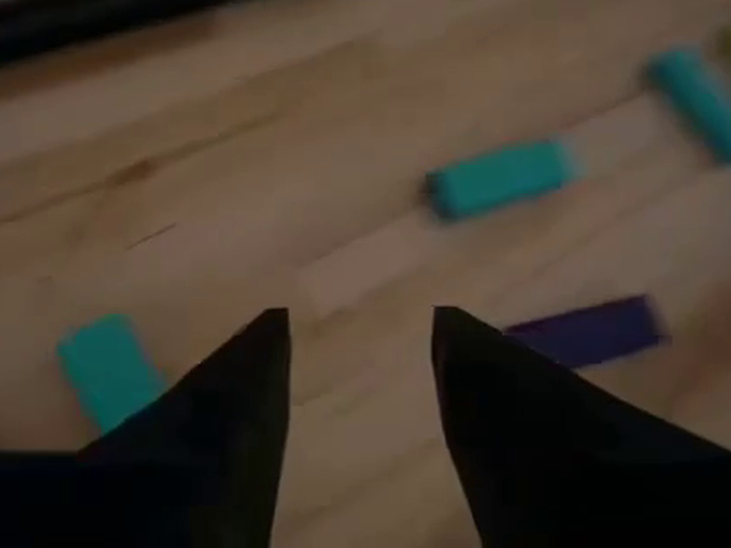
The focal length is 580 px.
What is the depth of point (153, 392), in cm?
19.6
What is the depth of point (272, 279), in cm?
22.8
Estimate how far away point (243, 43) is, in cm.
25.8
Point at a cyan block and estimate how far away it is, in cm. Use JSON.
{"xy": [105, 373], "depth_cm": 19.3}
